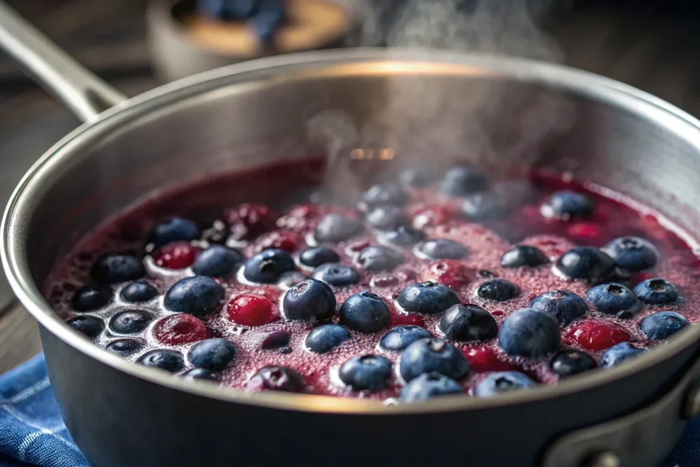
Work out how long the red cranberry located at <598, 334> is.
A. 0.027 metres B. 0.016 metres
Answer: B
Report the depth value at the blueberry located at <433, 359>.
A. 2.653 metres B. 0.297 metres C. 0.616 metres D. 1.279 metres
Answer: B
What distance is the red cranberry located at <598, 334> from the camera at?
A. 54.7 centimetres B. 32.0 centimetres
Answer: B
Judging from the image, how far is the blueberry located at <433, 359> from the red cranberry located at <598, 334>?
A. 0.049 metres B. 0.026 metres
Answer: A
